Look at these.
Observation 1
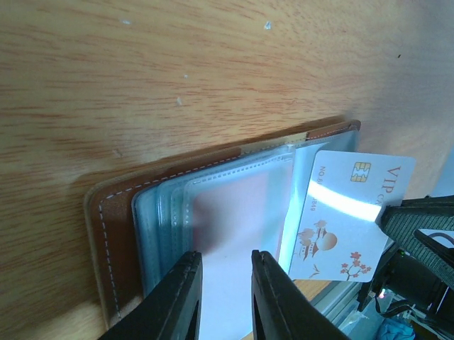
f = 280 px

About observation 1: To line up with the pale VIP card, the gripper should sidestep right.
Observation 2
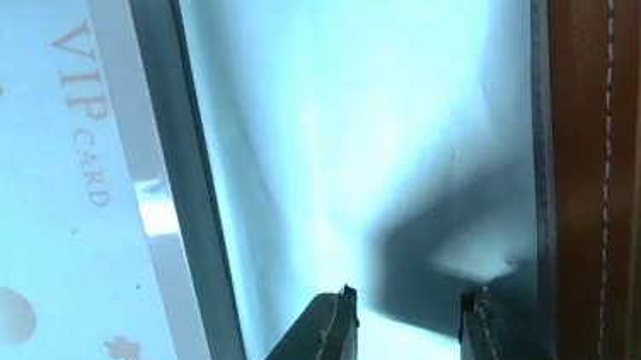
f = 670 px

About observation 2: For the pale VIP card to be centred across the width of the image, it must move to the right.
